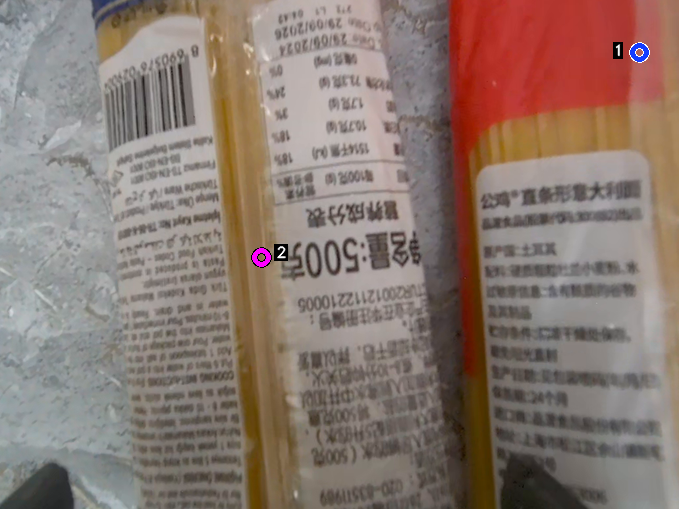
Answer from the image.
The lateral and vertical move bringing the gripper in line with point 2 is 0.004 m to the left and 0.035 m up.
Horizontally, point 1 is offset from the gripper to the right.
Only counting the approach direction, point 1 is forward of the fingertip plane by 0.040 m.
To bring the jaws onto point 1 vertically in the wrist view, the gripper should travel 0.078 m up.
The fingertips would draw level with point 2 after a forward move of 0.031 m.
